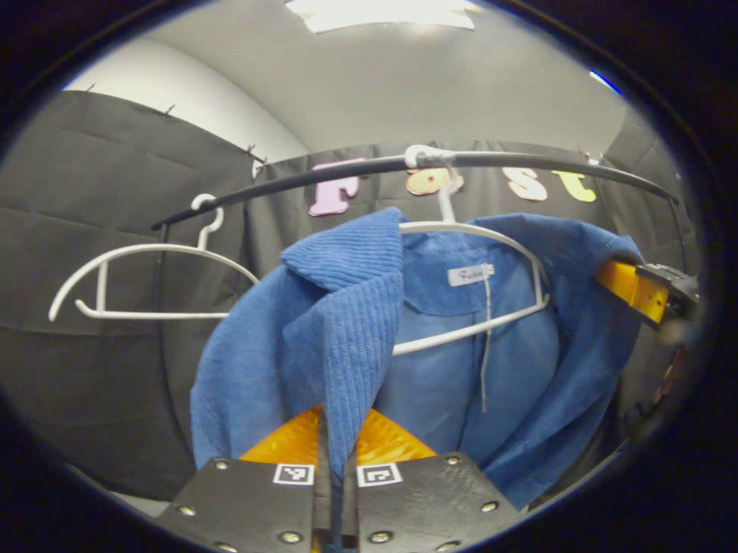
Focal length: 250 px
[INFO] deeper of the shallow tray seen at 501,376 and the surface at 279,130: Shallow tray not visible
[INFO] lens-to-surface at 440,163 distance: 8.2 in
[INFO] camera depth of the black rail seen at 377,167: 8.8 in
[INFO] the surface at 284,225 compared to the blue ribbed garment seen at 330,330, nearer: The blue ribbed garment seen at 330,330
